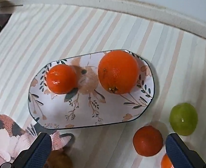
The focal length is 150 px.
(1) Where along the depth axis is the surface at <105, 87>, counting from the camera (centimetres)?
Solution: ~27.4 centimetres.
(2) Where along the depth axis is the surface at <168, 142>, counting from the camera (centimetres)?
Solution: ~10.4 centimetres.
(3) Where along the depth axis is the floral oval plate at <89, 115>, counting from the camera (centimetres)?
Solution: ~30.7 centimetres.
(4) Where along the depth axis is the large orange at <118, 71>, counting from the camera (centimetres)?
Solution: ~25.6 centimetres.
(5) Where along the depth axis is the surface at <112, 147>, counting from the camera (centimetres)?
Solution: ~28.4 centimetres.
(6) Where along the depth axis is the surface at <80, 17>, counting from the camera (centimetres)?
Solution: ~43.6 centimetres.
